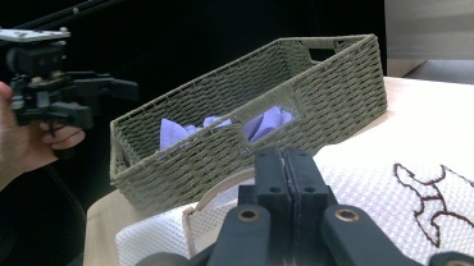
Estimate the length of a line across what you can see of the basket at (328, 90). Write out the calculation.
Real size: about 37.9 cm
Edge pixels: (110, 170), (379, 63)
Size in pixels = sqrt((379 - 110)^2 + (170 - 63)^2) = 289 px
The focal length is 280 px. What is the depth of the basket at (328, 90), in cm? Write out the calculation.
Distance from the camera = focal length * real size / size in pixels = 280 * 37.9 / 289 = 36.7 cm
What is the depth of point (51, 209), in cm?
101.0
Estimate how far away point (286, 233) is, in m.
0.080
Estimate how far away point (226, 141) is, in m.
0.328
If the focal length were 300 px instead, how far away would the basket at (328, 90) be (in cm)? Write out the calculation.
Distance from the camera = focal length * real size / size in pixels = 300 * 37.9 / 289 = 39.3 cm
